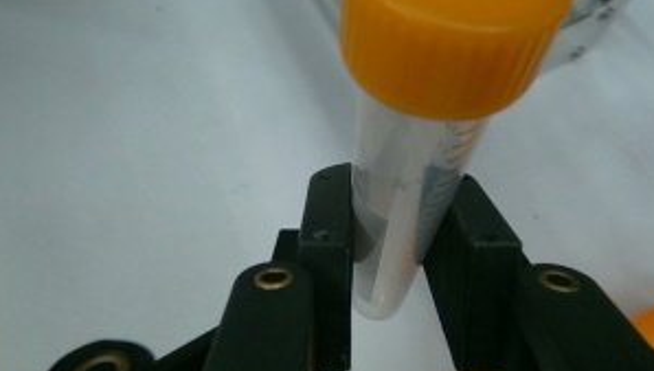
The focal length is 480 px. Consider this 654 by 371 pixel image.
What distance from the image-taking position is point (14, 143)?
25.9 centimetres

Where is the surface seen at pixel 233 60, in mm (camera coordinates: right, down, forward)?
(-54, -73, 275)

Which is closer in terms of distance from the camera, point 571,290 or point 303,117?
point 571,290

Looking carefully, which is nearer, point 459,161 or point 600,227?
point 459,161

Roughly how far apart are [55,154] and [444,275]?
0.240m

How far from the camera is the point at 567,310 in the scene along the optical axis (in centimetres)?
6.2

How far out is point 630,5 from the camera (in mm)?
282

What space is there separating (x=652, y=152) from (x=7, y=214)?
0.335 metres

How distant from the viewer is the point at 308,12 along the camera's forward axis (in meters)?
0.287

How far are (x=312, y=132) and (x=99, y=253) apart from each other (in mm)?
122

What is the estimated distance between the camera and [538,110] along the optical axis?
0.257m

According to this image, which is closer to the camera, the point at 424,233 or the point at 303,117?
the point at 424,233

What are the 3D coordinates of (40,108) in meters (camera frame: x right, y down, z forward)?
(-0.159, -0.043, 0.267)

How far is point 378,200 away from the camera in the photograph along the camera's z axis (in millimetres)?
73

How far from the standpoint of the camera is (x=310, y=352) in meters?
0.059

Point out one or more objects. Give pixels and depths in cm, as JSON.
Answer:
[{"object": "orange-capped tube", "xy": [424, 135], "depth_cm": 5.6}]

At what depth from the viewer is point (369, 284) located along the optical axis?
102mm

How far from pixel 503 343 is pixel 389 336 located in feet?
0.483
